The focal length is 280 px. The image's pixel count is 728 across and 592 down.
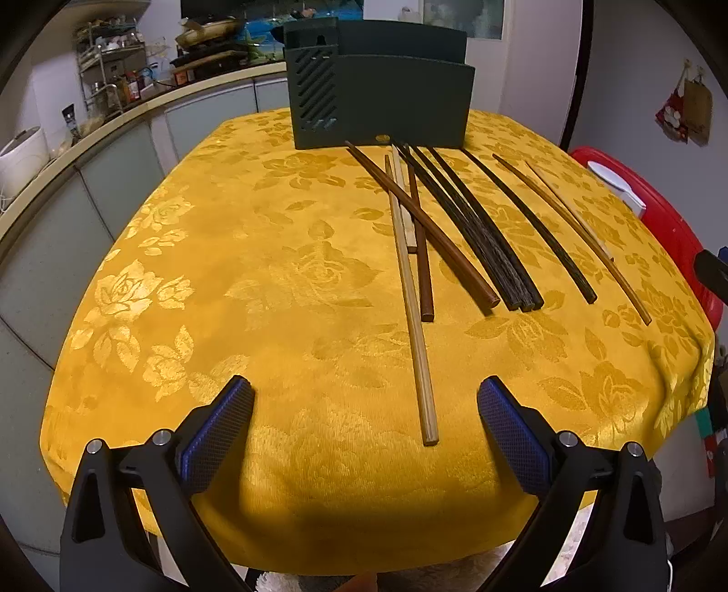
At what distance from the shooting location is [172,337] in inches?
5.11

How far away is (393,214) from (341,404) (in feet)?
0.439

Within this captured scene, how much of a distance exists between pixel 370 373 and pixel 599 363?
135 mm

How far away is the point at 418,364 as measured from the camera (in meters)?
0.120

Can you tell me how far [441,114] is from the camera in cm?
26.4

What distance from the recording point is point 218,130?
0.404 metres

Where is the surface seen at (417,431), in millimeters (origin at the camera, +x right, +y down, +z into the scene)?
(22, 52, 104)

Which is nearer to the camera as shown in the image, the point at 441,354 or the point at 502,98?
the point at 441,354

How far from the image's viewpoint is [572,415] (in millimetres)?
101

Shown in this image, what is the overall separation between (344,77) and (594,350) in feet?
1.063

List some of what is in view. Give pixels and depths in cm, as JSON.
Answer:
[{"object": "chopsticks", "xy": [443, 241], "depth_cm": 16.1}, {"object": "yellow rose-patterned cloth", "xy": [255, 283], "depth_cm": 15.5}, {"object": "long pale chopstick", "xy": [412, 305], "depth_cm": 13.9}, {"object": "dark green utensil holder", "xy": [382, 100], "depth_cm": 24.9}]

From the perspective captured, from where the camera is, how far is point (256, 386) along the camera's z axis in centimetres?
11.6

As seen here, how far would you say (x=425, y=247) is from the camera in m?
0.169

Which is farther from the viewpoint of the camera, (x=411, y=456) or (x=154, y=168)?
(x=154, y=168)

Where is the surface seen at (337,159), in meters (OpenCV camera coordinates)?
(-0.027, -0.150, 0.267)

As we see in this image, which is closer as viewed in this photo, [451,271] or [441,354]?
[441,354]

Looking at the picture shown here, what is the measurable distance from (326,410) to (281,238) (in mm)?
120

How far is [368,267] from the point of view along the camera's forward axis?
0.163 m
